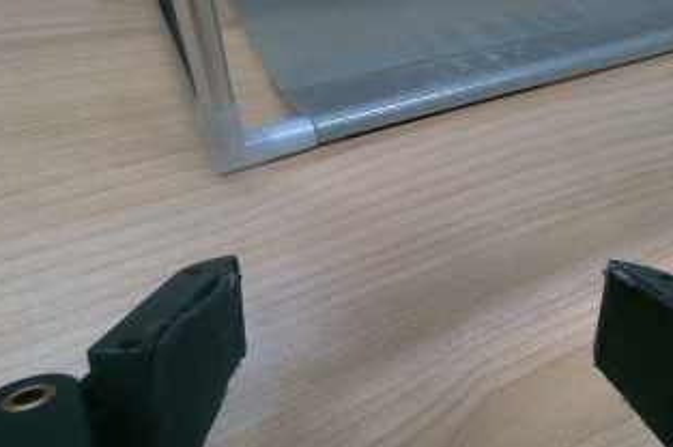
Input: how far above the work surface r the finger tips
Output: 2.5 cm
